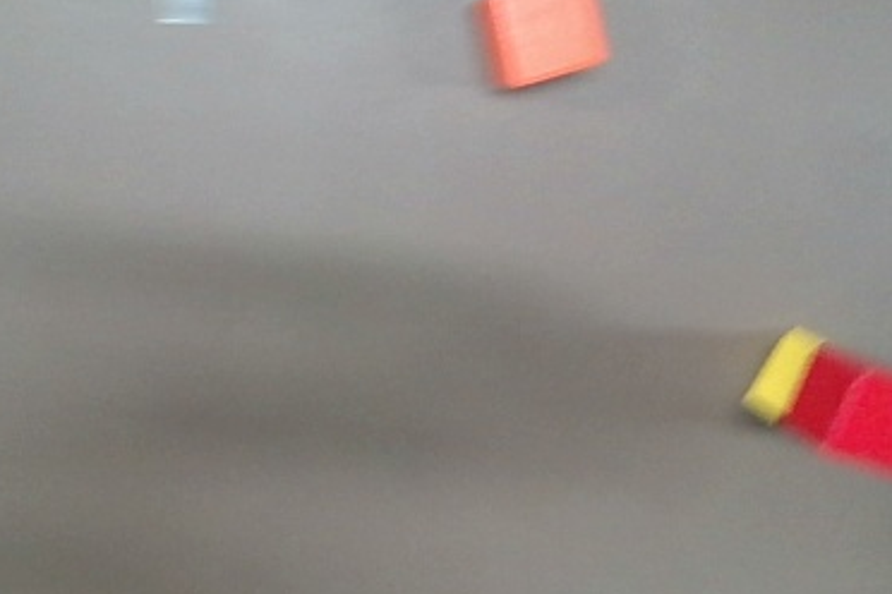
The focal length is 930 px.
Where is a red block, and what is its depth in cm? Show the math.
Position in the image: (871, 415)
Endpoints: (846, 457), (880, 368)
Size in pixels = √((880 - 846)² + (457 - 368)²) = 95 px
Actual size ≈ 5.1 cm
Depth = focal length · actual size / size in pixels = 930 · 5.1 / 95 = 49.9 cm
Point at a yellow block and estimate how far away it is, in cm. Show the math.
Position in the image: (768, 398)
Endpoints: (758, 417), (810, 331)
Size in pixels = √((810 - 758)² + (417 - 331)²) = 100 px
Actual size ≈ 6.1 cm
Depth = focal length · actual size / size in pixels = 930 · 6.1 / 100 = 56.7 cm
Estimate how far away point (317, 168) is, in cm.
53.1
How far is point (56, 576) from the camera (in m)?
0.590
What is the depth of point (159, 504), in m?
0.579
